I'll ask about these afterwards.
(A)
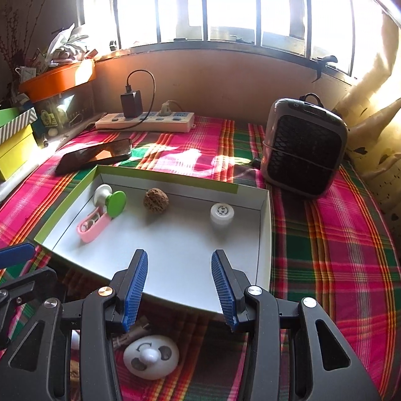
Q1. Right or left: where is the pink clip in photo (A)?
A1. left

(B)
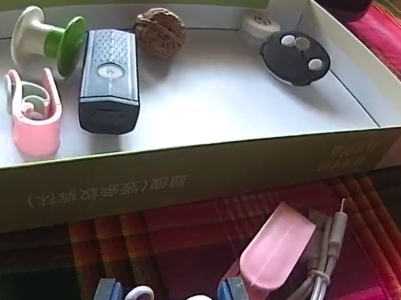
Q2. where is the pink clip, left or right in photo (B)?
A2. right

